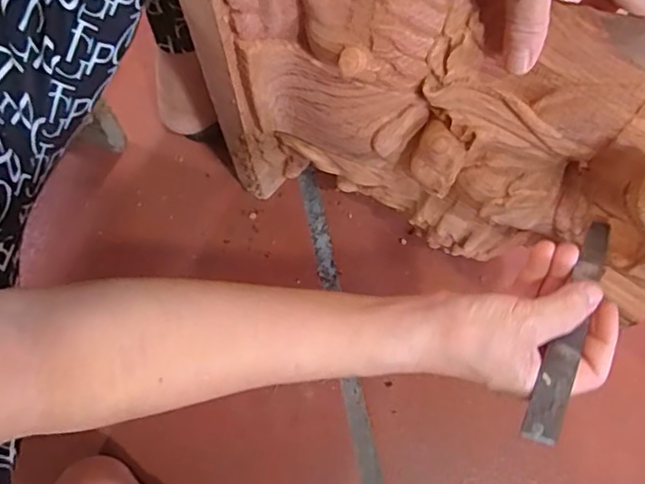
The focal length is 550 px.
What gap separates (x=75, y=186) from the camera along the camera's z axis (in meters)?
0.611

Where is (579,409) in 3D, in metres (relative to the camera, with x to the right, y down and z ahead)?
(0.247, 0.161, 0.520)

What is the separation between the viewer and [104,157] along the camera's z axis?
0.630 metres

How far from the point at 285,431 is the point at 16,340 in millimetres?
311

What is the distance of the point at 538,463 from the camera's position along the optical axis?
1.662 ft

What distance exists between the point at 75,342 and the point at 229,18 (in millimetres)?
208

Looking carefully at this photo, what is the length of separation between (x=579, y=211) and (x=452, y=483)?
0.938 feet

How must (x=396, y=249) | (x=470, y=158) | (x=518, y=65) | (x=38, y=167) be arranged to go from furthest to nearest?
(x=396, y=249)
(x=38, y=167)
(x=470, y=158)
(x=518, y=65)

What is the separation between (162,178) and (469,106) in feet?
1.256

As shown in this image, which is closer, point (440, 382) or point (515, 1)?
point (515, 1)

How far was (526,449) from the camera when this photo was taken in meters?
0.512

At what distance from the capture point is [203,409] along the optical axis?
542 millimetres

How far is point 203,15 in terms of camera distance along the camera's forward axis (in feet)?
1.149

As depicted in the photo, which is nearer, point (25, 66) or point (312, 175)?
point (25, 66)

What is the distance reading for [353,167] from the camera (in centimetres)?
47.2

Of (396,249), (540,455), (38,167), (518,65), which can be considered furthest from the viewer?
(396,249)

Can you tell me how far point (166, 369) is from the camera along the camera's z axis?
0.293 meters

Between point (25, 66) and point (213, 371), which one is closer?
point (213, 371)

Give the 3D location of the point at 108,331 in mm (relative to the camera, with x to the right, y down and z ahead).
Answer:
(-110, 46, 291)

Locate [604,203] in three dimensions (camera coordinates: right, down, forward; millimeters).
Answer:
(187, -26, 358)

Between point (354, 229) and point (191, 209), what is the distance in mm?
176

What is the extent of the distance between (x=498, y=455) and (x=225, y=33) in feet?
1.412

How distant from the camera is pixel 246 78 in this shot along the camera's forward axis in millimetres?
393
